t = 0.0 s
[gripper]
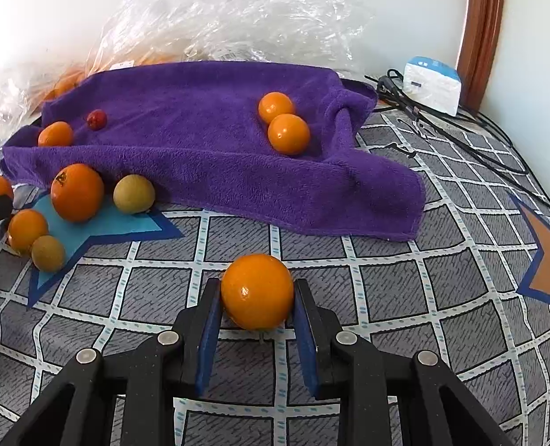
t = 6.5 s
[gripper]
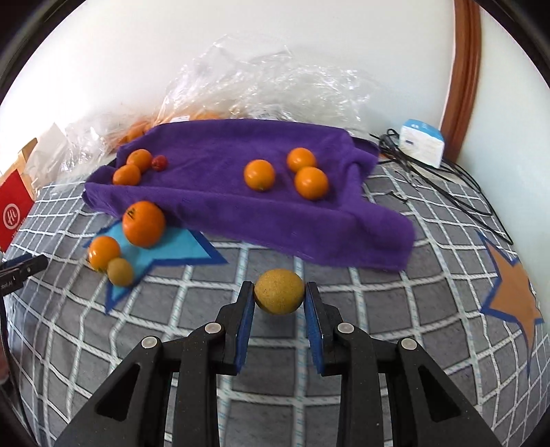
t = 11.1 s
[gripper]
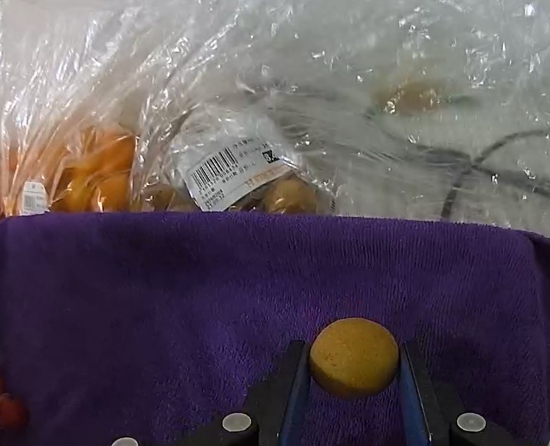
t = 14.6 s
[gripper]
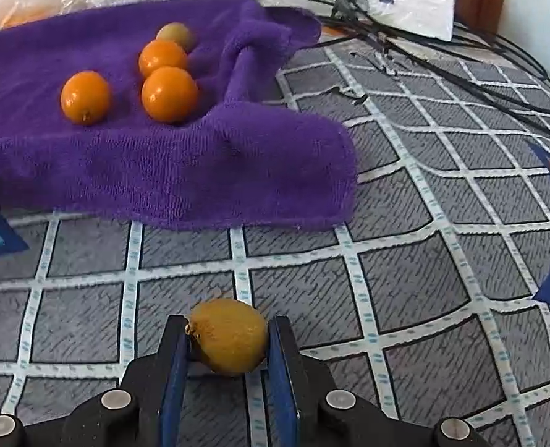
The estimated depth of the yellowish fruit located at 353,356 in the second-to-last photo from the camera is ten centimetres.
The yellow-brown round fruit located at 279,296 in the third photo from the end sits ten centimetres from the camera.
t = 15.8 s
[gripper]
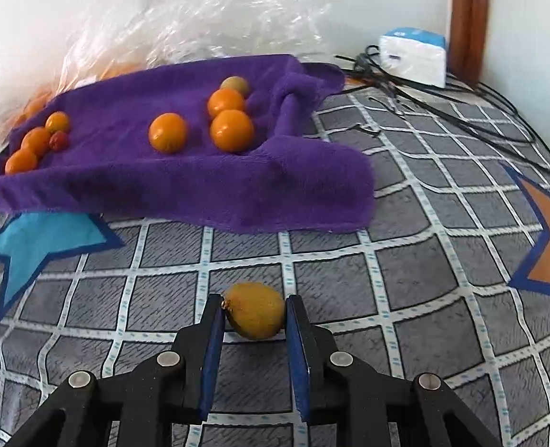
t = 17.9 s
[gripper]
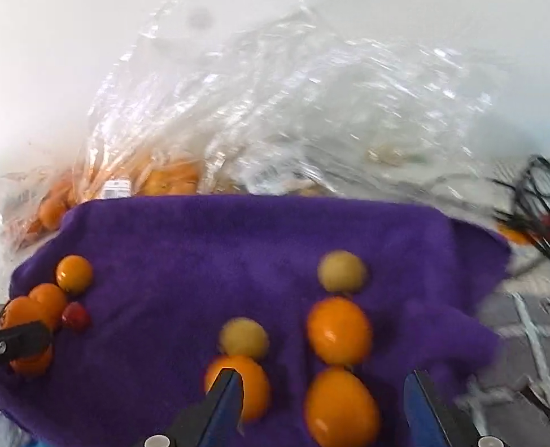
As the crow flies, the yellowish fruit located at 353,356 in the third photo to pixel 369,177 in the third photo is nine centimetres.
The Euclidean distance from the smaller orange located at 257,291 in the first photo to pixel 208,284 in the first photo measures two centimetres.
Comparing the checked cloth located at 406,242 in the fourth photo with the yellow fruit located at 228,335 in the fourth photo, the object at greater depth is the checked cloth.
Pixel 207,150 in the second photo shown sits twenty-eight centimetres from the camera.
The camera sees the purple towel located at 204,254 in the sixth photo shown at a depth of twenty-seven centimetres.
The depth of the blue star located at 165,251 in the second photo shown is sixteen centimetres.
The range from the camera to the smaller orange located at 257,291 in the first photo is ten centimetres.
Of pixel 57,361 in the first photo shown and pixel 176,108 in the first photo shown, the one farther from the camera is pixel 176,108 in the first photo shown.
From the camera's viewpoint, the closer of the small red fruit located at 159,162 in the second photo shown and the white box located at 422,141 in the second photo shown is the small red fruit.
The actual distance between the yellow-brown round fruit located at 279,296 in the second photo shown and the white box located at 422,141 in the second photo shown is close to thirty-seven centimetres.
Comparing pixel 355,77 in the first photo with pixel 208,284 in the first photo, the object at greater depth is pixel 355,77 in the first photo.
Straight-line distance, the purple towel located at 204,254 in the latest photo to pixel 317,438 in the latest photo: seventeen centimetres.
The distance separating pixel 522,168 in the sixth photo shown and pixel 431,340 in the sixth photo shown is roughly thirty centimetres.
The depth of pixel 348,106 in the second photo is thirty-three centimetres.
